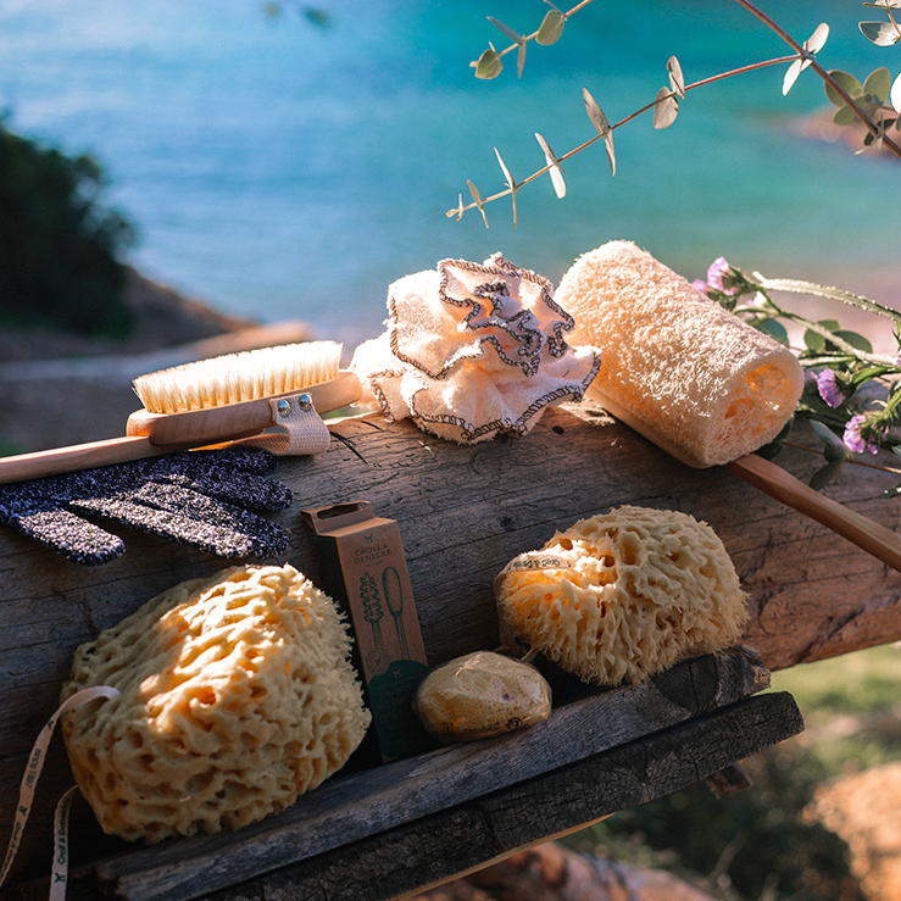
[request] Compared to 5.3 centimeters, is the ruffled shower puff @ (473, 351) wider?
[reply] yes
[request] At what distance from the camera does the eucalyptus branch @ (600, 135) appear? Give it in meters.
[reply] About 0.54 meters.
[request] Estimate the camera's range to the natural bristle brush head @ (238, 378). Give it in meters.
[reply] The camera is 0.56 meters from the natural bristle brush head @ (238, 378).
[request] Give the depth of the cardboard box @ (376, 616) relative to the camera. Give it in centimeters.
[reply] Close to 51 centimeters.
